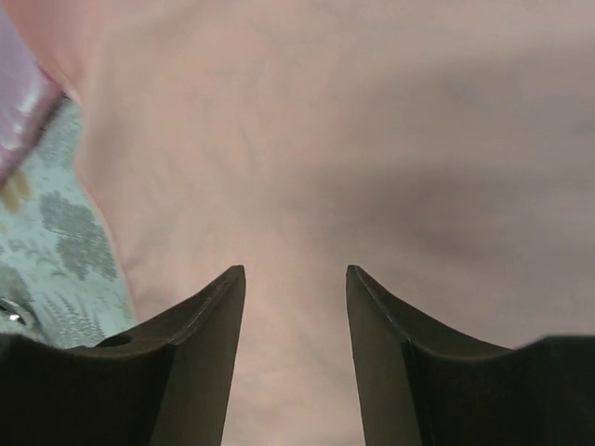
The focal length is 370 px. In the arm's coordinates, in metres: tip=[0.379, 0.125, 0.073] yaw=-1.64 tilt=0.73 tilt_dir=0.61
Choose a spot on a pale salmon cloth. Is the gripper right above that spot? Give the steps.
Pale salmon cloth: at (294, 139)
Where the gripper would land: (349, 231)
Gap right in the image ≈ -0.033 m
Gap up in the image ≈ 0.047 m
Image right, in the arm's axes = (cos(yaw), sin(yaw)) = (cos(-1.64), sin(-1.64)) = (-0.069, -0.998)
Image up, in the arm's axes = (-sin(yaw), cos(yaw)) = (0.998, -0.069)
Move = gap right * image right + gap up * image up = -0.033 * (-0.069, -0.998) + 0.047 * (0.998, -0.069) = (0.049, 0.030) m
Target = tip + move = (0.379, 0.125) + (0.049, 0.030) = (0.428, 0.155) m
Distance to move = sqrt(0.049^2 + 0.030^2) = 0.057 m
Lined up (within 0.02 m)? 0.057 >= 0.02, so no
